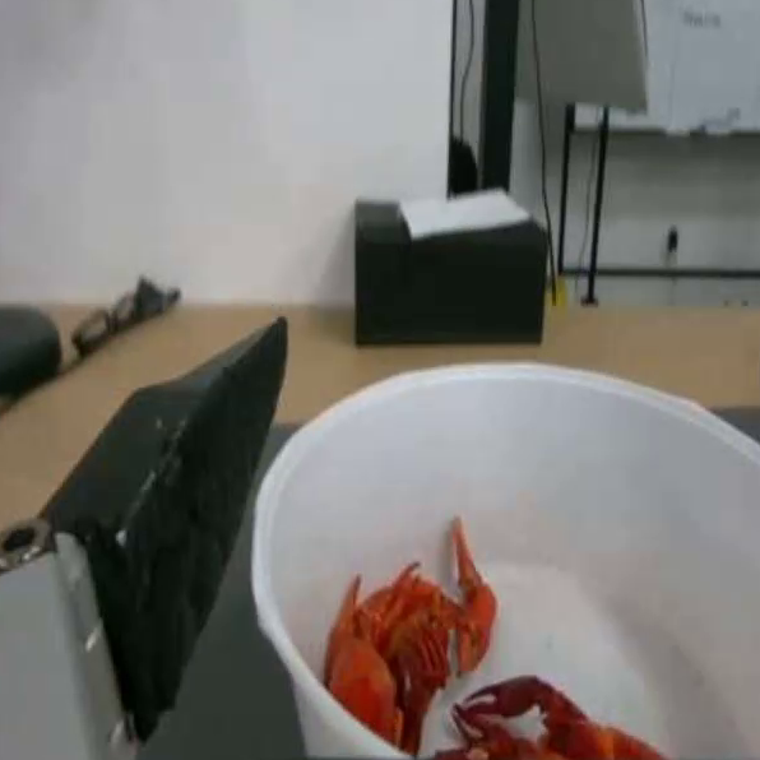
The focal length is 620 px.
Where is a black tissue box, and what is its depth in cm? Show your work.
Pixel: (464, 288)
Edges: (356, 273), (545, 273)
Span in pixels = 545 - 356 = 189 px
Actual span ≈ 20.0 cm
Distance from the camera = focal length × actual span / span in pixels = 620 × 20.0 / 189 = 65.6 cm
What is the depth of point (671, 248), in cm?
320.8
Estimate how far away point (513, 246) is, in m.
0.657
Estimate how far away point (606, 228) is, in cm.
311.1
